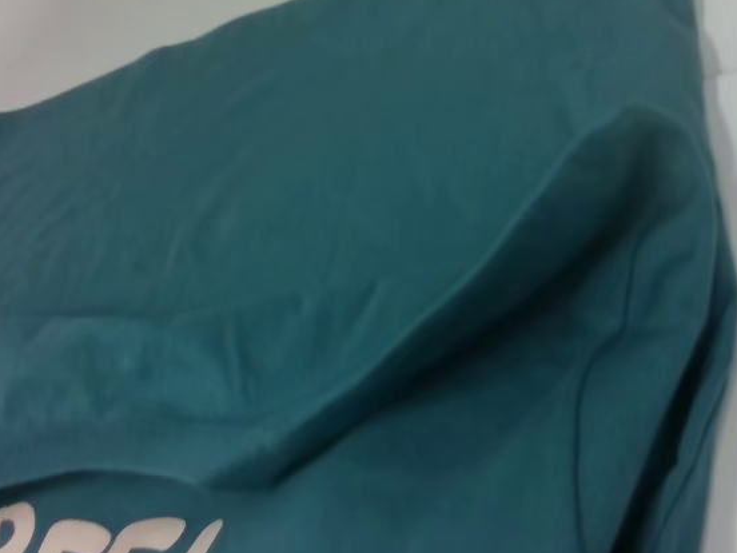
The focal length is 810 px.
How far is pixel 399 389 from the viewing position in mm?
285

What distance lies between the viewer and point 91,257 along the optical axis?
45.8cm

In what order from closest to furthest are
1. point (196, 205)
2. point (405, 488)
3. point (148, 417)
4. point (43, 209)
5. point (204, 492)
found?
point (405, 488), point (204, 492), point (148, 417), point (196, 205), point (43, 209)

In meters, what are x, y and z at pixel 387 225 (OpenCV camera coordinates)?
(0.008, -0.022, 0.352)

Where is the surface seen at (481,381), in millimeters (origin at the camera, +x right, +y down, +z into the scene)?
(38, 36, 273)

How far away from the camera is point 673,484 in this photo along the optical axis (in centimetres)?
22.1

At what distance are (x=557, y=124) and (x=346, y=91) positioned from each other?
0.458 feet

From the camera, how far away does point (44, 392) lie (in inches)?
15.56

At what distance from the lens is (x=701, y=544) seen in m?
0.211

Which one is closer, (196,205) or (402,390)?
(402,390)

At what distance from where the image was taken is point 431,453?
0.263 m

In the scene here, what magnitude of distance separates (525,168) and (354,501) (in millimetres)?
152

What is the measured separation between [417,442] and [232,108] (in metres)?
0.287

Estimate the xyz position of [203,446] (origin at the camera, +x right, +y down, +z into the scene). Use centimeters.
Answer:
(-6.5, 6.7, 31.9)

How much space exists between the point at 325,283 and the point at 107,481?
0.392ft

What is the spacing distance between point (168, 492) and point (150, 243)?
164mm

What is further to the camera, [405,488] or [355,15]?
[355,15]

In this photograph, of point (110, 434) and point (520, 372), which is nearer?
point (520, 372)

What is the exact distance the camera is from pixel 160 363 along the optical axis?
36.6 centimetres

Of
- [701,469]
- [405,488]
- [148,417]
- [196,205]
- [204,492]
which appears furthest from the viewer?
[196,205]

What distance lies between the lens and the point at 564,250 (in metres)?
0.266

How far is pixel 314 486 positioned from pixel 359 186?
154 mm

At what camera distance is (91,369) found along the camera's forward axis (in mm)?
389
